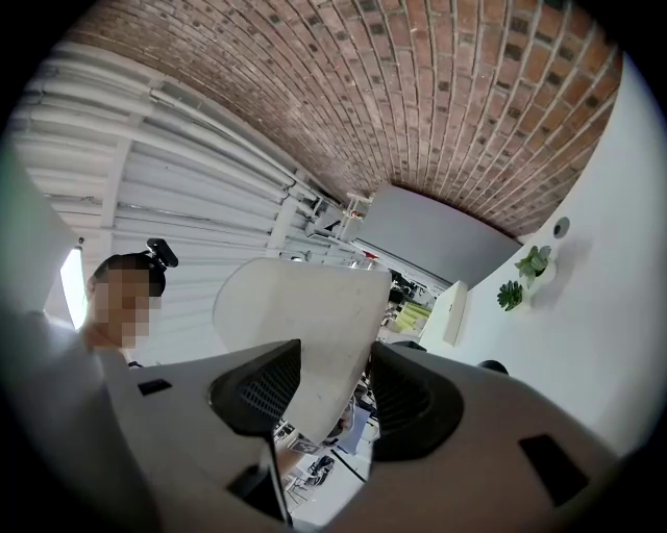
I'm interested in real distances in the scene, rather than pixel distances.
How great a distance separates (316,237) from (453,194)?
2.46 metres

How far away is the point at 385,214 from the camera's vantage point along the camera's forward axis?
1152 mm

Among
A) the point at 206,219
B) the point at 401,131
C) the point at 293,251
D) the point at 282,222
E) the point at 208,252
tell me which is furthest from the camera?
the point at 293,251

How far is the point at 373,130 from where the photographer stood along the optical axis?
0.69m

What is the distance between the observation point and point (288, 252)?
280.2 centimetres

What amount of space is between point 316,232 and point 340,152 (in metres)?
1.82

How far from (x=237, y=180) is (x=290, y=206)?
88.0cm

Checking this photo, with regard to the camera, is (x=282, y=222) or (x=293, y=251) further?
(x=293, y=251)

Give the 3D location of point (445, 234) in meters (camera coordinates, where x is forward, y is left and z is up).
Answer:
(0.969, -0.785, 0.208)

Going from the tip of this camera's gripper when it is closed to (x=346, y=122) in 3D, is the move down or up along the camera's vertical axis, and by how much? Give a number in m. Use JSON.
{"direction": "up", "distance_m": 0.849}

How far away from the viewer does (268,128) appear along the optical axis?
3.355 ft

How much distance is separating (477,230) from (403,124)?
34.19 inches

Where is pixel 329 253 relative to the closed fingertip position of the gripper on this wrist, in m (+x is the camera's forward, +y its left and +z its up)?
(4.247, 0.133, 0.347)

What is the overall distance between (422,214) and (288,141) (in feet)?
4.32

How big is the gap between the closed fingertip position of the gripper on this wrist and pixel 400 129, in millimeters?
919

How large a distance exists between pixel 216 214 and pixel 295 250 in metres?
1.69

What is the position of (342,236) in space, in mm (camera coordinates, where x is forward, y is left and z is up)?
(1976, -95, 347)

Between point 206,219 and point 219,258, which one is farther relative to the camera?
point 219,258

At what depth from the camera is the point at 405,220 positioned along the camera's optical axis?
108.8 centimetres

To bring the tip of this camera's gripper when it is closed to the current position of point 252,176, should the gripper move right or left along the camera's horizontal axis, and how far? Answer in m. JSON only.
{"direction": "left", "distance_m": 0.770}

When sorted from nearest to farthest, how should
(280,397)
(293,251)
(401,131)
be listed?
(280,397) → (401,131) → (293,251)

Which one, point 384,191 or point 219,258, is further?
point 219,258

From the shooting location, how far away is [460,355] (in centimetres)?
41.7

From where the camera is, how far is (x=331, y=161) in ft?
4.34

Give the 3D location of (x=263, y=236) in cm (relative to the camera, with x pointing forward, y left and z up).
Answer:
(228.8, 111.2, 42.2)

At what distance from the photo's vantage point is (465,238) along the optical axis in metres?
0.91

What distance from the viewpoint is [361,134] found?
2.529 ft
